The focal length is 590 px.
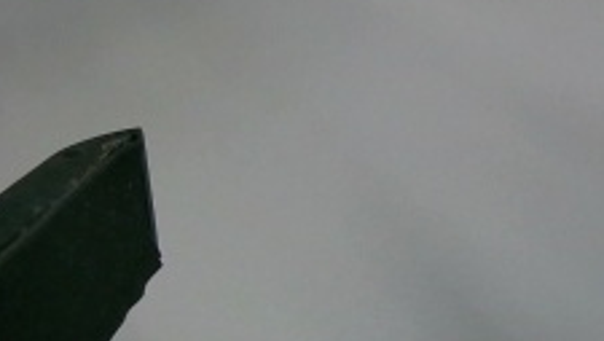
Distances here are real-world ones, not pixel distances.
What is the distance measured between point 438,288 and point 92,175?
11.5cm

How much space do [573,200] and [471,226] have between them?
3.3cm

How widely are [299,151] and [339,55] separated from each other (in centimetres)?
5.2

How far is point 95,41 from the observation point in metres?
0.277

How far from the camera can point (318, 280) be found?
0.177m

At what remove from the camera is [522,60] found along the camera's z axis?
0.706ft

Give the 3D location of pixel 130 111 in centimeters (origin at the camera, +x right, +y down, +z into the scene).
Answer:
(-6.7, -2.4, 24.1)

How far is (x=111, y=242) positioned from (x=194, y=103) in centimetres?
16.0

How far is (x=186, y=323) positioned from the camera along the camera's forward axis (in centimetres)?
17.8

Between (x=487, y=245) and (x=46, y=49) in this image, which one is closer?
(x=487, y=245)

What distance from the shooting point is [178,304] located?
0.597ft

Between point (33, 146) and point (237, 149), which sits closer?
point (237, 149)

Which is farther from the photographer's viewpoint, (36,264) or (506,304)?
(506,304)

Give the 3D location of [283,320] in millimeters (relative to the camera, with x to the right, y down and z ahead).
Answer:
(-5, 42, 172)

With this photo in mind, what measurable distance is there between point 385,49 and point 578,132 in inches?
3.33

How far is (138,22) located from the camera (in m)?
0.280

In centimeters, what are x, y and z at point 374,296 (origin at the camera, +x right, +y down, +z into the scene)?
(2.1, 3.6, 17.0)

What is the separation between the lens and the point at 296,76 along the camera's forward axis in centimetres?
23.6

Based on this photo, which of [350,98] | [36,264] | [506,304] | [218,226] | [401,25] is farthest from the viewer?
[401,25]

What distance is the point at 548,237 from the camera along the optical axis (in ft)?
0.552

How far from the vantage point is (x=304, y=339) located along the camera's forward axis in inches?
6.55

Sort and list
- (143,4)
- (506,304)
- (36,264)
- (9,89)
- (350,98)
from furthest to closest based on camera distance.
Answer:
(143,4), (9,89), (350,98), (506,304), (36,264)

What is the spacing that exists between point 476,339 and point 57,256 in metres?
0.117
